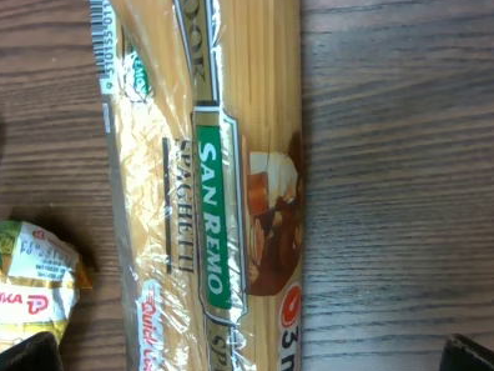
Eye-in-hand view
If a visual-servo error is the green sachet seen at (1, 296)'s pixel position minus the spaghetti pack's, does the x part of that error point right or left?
left

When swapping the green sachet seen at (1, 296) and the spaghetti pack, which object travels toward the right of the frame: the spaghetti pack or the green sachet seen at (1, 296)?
the green sachet

